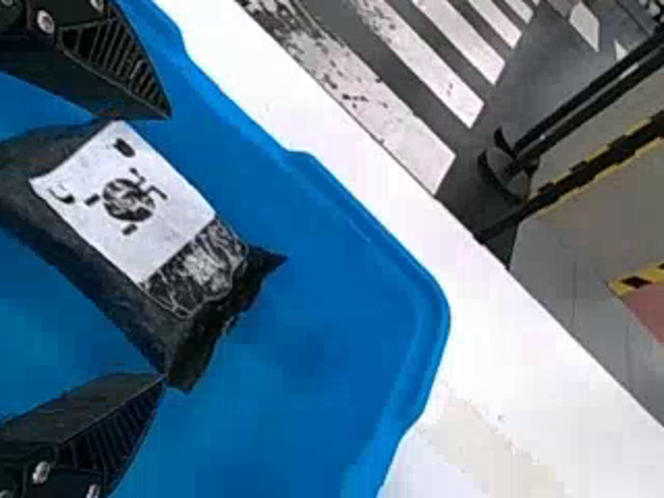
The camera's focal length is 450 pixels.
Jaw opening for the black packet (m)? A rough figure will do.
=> 0.07 m
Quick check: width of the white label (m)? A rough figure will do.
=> 0.06 m
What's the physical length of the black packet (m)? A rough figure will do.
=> 0.13 m
